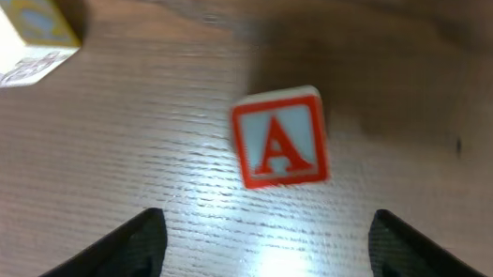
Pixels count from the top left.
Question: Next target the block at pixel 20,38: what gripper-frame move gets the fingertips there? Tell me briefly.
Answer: About 86 millimeters left, 50 millimeters up and 37 millimeters forward.

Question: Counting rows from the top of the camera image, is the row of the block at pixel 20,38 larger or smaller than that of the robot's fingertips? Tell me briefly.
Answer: The row number is smaller for the block at pixel 20,38.

